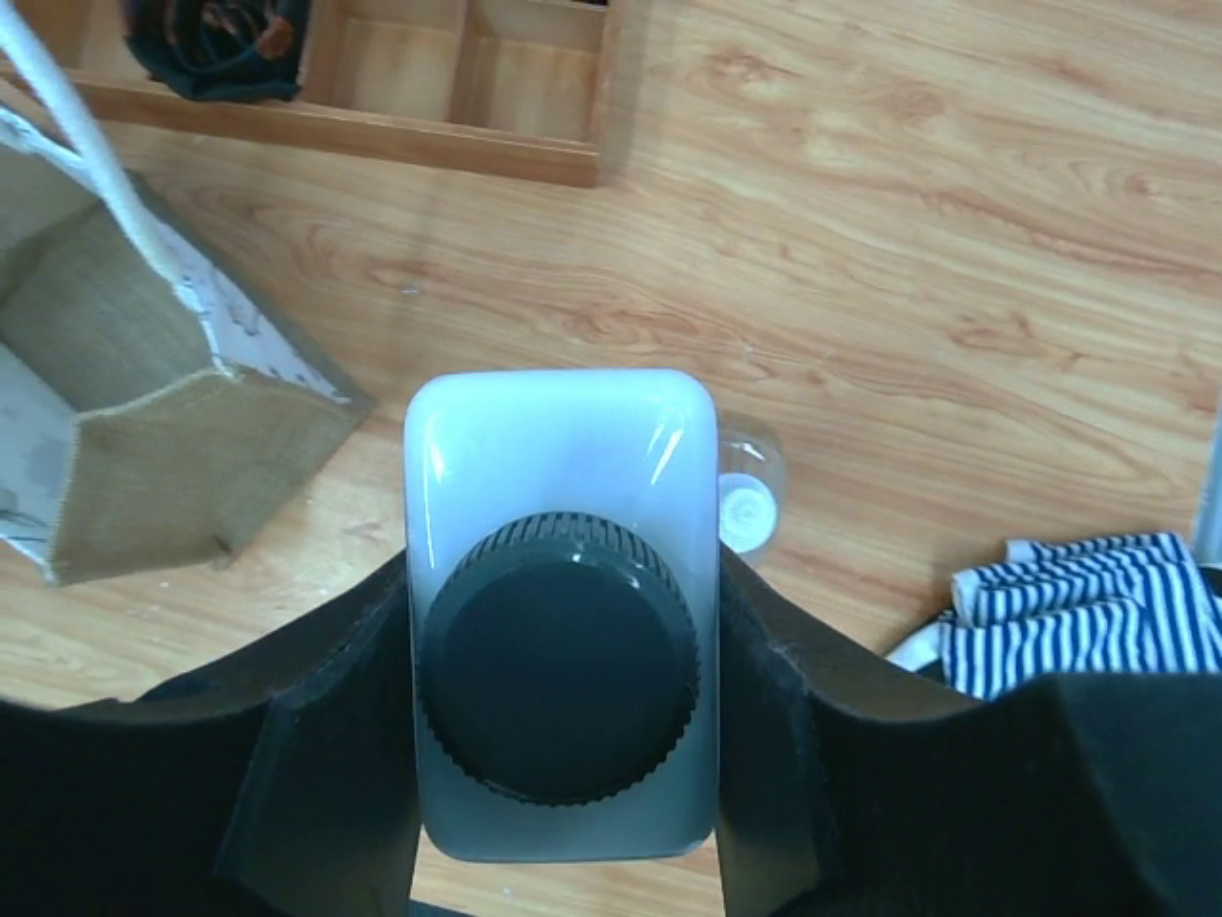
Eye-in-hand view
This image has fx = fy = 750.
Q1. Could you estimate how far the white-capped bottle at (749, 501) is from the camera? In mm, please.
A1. 273

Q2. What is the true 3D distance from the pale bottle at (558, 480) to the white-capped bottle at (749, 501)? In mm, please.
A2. 180

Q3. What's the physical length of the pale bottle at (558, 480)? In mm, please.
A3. 72

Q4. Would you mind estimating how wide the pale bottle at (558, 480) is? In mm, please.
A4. 44

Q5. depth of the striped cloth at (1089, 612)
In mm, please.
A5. 412

